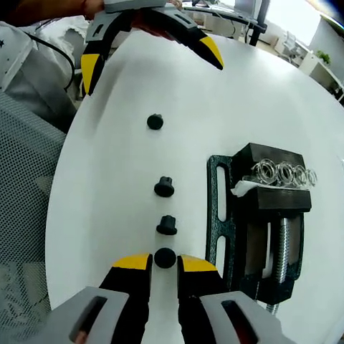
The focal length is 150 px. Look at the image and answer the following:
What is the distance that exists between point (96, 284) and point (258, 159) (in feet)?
0.644

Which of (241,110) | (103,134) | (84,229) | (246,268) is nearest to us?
(246,268)

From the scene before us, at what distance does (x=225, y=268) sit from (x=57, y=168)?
0.225 meters

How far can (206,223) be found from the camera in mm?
139

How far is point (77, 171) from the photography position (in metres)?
0.152

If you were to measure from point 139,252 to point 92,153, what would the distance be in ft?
0.405

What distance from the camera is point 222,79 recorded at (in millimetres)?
226

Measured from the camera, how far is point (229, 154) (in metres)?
0.169

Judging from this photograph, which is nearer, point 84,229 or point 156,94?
point 84,229

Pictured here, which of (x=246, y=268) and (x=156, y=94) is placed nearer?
(x=246, y=268)

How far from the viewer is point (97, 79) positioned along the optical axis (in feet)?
0.426

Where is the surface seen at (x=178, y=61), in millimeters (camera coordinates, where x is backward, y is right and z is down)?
(-242, 16, -218)

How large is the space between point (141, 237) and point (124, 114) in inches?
5.95

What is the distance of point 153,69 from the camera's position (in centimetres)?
22.8

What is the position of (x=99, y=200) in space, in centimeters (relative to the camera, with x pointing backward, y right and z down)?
(-14.2, -7.5, 2.9)

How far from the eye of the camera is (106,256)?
12.2cm

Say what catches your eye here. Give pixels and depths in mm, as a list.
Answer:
- vise [262,216]: 112 mm
- end stopper [163,255]: 116 mm

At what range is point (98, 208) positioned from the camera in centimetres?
13.9
